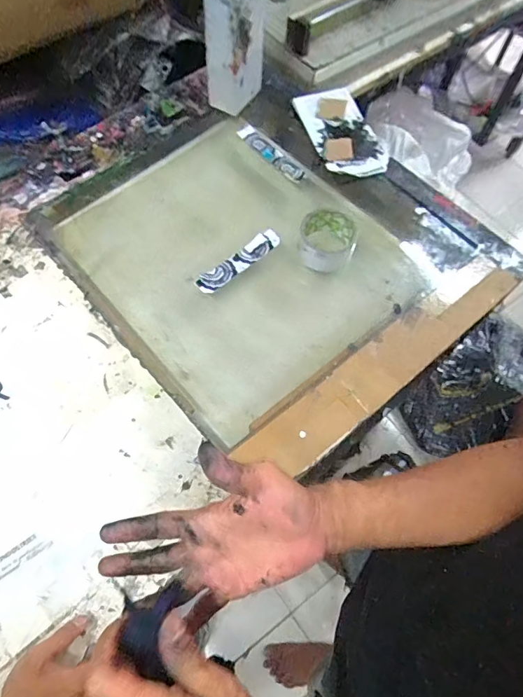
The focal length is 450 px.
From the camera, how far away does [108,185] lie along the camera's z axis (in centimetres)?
79.5

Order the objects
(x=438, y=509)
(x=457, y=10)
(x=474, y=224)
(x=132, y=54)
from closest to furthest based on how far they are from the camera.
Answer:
(x=438, y=509) → (x=474, y=224) → (x=132, y=54) → (x=457, y=10)

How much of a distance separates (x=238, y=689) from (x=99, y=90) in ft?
3.410

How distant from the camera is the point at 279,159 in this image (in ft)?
2.692

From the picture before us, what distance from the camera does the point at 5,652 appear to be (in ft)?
1.574

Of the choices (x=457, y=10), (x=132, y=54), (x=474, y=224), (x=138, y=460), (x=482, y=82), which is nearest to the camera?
(x=138, y=460)

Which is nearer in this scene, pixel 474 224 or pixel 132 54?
pixel 474 224

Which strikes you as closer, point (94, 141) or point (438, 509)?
point (438, 509)

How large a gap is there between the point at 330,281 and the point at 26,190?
1.728ft

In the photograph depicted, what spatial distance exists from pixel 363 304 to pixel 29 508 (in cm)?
55.4

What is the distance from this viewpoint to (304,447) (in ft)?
1.995

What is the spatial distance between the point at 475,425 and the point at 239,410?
0.952 metres

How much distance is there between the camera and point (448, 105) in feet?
5.257

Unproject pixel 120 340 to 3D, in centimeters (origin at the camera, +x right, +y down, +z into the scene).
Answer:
(-20.8, -1.0, 66.0)

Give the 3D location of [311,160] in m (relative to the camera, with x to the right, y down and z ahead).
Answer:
(0.088, -0.334, 0.838)

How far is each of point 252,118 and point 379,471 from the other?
874mm

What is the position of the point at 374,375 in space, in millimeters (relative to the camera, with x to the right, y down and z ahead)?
(161, 39, 652)

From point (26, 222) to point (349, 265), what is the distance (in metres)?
0.525

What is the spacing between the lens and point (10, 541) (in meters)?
0.533

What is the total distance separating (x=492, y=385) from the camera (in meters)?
1.372

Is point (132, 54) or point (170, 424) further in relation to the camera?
point (132, 54)

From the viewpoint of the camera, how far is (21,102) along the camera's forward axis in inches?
36.46

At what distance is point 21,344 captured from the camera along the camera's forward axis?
0.651 m
